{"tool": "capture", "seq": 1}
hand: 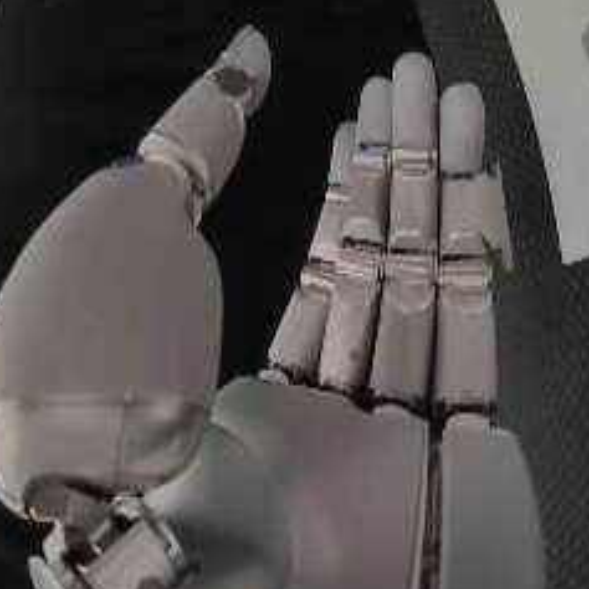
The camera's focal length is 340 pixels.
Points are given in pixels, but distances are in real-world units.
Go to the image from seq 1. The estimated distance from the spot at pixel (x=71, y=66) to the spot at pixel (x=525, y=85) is 51.2 inches.
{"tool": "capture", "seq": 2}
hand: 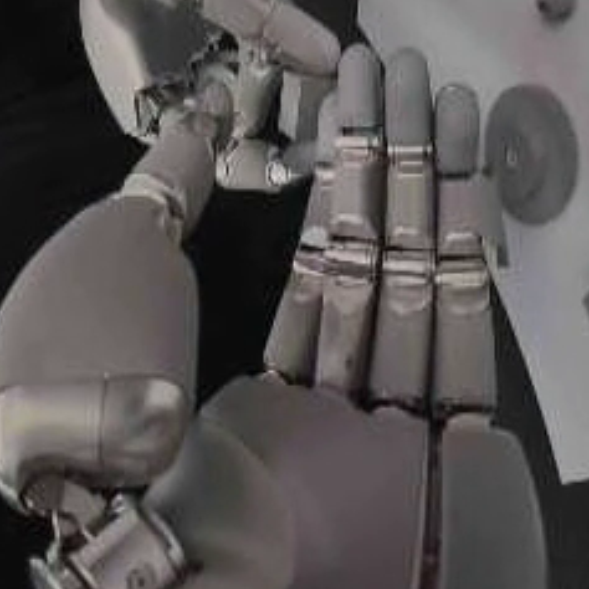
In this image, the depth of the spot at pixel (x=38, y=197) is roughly 38.5 inches.
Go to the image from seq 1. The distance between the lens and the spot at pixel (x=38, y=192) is 32.8 inches.
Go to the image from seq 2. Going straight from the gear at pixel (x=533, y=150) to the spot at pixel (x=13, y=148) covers 66.8 inches.
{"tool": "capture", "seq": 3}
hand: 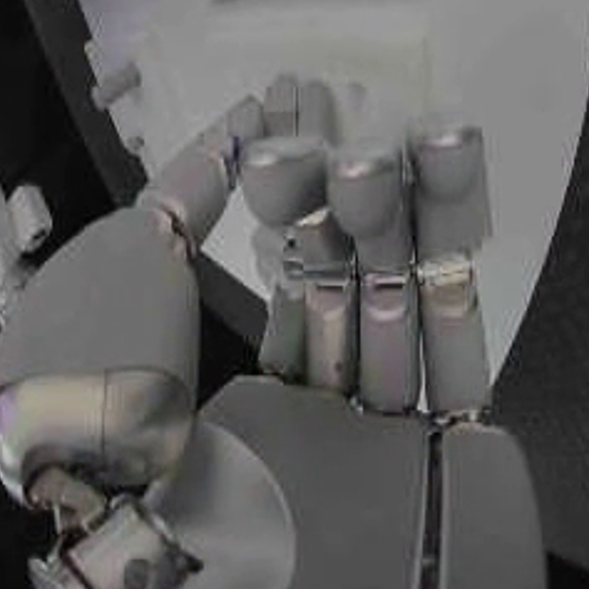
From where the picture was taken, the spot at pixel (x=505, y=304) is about 5.6 inches away.
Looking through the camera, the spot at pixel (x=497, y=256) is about 5.1 inches away.
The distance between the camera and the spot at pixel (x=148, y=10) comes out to 6.7 inches.
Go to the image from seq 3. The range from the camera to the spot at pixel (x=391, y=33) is 3.9 inches.
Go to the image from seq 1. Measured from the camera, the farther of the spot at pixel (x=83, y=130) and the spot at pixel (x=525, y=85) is the spot at pixel (x=83, y=130).
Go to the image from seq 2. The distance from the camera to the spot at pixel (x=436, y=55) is 8.5 inches.
